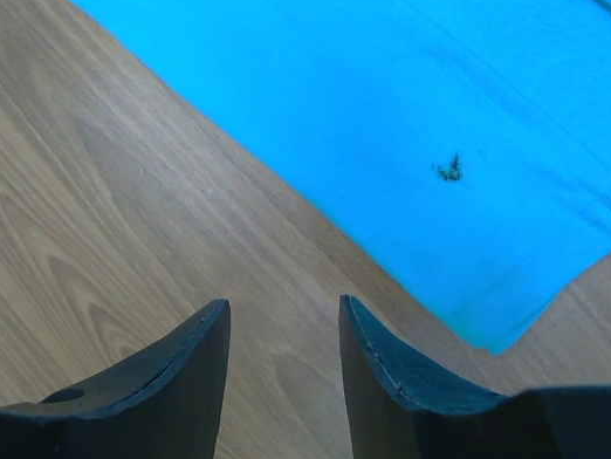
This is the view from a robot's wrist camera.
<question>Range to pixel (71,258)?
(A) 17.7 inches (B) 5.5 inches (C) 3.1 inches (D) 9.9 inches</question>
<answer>(D)</answer>
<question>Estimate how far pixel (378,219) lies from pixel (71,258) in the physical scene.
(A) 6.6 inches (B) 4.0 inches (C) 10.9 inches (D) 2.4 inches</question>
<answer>(A)</answer>
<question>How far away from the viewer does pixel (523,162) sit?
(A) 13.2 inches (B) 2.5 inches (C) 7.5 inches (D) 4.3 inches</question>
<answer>(C)</answer>
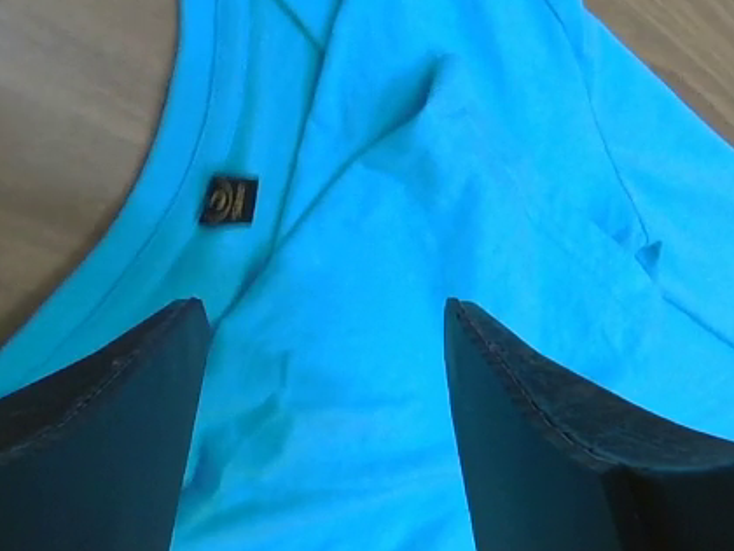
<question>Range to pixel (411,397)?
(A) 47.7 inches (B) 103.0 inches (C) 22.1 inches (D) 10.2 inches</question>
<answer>(D)</answer>
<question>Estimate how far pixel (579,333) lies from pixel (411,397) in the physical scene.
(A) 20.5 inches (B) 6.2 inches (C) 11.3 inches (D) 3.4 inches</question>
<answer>(D)</answer>
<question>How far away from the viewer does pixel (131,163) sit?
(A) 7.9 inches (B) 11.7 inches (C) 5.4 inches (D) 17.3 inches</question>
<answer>(A)</answer>
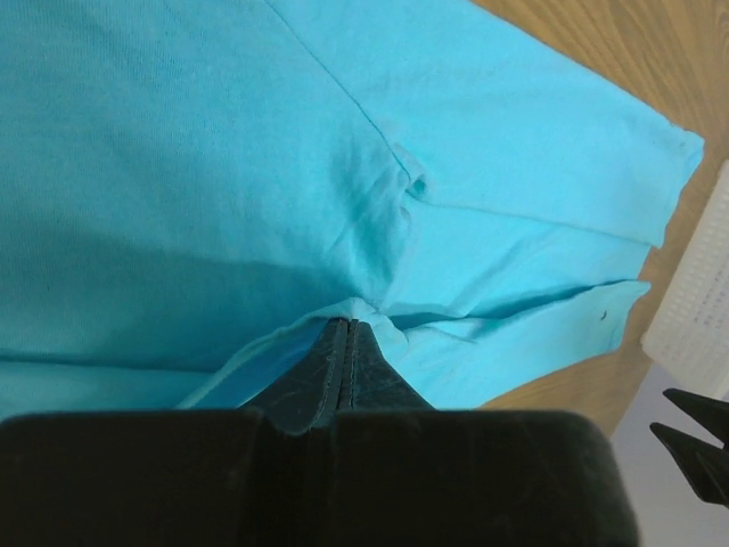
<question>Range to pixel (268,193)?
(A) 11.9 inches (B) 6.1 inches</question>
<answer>(B)</answer>
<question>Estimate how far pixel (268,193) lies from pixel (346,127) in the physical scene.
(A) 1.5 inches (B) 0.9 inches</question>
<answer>(A)</answer>
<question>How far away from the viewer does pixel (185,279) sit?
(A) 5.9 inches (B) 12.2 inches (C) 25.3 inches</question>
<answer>(A)</answer>
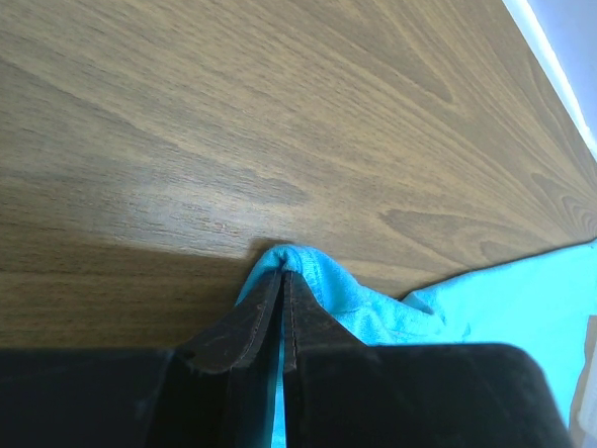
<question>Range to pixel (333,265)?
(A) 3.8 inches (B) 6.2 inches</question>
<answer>(B)</answer>
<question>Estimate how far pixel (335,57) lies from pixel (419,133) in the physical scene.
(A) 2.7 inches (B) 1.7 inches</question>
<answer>(A)</answer>
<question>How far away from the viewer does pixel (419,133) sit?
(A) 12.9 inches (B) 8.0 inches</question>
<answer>(B)</answer>
